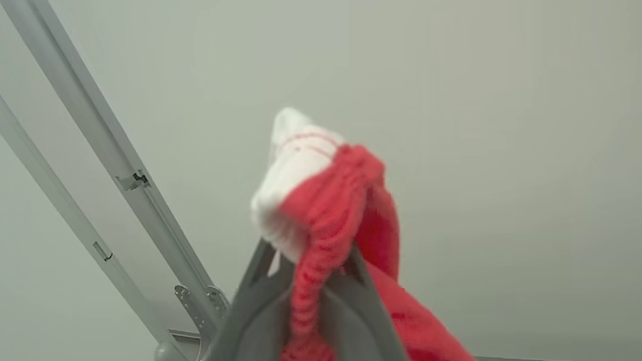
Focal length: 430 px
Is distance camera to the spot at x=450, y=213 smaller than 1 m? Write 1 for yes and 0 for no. 1
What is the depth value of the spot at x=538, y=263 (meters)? 0.563 m.
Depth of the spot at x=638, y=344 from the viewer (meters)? Looks like 0.584 m.
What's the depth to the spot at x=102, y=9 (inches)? Its depth is about 19.2 in.
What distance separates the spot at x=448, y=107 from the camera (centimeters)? It's 48.0 cm away.
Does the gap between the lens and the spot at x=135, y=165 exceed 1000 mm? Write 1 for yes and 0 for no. 0
